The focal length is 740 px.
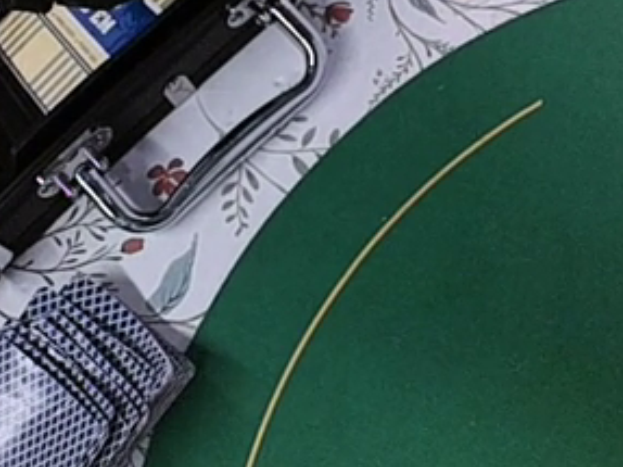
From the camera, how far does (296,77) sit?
28.0 cm

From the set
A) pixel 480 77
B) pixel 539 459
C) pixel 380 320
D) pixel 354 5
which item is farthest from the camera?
pixel 354 5

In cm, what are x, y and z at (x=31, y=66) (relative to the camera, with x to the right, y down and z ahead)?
(-11.4, -6.6, 28.1)

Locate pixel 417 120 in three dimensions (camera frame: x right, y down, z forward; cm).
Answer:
(3.8, -4.0, 26.2)

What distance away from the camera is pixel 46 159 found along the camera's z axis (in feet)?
0.83

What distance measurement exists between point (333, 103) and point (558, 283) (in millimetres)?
106

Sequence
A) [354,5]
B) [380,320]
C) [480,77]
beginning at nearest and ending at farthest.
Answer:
1. [380,320]
2. [480,77]
3. [354,5]

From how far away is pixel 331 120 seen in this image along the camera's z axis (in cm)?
27.1

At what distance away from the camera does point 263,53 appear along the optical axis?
287 mm

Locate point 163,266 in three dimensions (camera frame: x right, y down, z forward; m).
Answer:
(-0.054, 0.012, 0.267)

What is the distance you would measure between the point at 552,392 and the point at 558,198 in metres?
0.07

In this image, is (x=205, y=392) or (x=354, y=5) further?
(x=354, y=5)

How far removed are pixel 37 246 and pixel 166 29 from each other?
99mm

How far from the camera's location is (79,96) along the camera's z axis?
0.26m

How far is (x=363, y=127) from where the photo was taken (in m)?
0.27

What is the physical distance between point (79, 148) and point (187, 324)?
0.244 ft

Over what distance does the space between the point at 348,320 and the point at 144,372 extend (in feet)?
0.23

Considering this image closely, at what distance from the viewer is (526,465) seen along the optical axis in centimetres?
21.6

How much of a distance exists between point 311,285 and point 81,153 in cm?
9.6

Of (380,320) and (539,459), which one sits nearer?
(539,459)

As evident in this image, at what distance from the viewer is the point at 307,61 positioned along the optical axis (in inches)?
10.58

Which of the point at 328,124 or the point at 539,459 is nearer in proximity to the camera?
the point at 539,459

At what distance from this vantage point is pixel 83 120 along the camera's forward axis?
0.26m
